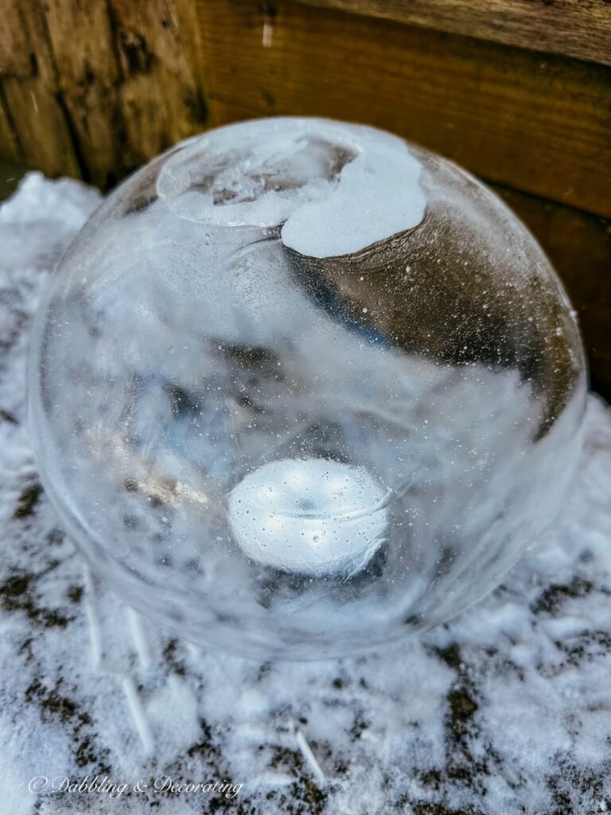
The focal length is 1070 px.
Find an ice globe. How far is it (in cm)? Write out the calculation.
Pixel: (302, 391)
Opposite edges: (29, 382), (583, 395)
Apparent size = sqrt((583 - 29)^2 + (395 - 382)^2) = 554 px
True size ≈ 20.0 cm
Distance = focal length * true size / apparent size = 1070 * 20.0 / 554 = 38.6 cm
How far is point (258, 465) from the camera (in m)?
0.37
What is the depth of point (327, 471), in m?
0.37
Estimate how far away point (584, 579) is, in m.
0.48
